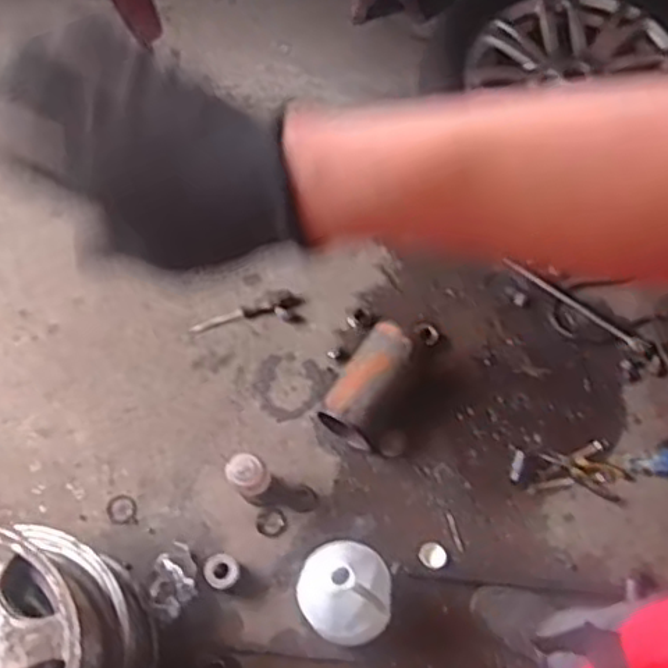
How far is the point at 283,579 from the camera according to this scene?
4.523 ft

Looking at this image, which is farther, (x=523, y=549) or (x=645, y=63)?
(x=645, y=63)

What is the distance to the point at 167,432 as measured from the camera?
1.504 meters

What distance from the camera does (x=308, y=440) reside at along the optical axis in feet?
4.846

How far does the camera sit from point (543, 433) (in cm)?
145.0

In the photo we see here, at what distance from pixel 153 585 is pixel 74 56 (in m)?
1.154

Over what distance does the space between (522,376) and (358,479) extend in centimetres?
36.0

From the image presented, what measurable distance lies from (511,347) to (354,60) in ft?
2.451

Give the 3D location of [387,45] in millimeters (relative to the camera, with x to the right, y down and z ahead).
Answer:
(119, -626, 1852)

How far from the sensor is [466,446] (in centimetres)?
145.6

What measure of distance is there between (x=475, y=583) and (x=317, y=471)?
33.9cm

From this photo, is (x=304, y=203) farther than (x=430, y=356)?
No

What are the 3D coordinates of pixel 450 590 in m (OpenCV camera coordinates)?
(0.198, 0.439, 1.350)

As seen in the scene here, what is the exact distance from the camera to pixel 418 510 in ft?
4.646

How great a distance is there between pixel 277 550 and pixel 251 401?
0.280m

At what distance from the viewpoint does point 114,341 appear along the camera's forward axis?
1602 mm

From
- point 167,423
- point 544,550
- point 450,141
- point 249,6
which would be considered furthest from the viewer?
point 249,6

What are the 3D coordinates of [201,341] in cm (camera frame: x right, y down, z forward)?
(-25.5, 1.9, 157.4)

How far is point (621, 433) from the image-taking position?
1431 mm

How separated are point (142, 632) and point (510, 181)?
120.2 centimetres

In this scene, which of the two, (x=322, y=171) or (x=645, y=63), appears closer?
(x=322, y=171)

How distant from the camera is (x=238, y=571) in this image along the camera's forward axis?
1.371 m

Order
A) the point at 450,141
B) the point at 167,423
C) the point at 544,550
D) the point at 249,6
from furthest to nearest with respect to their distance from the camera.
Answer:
the point at 249,6
the point at 167,423
the point at 544,550
the point at 450,141
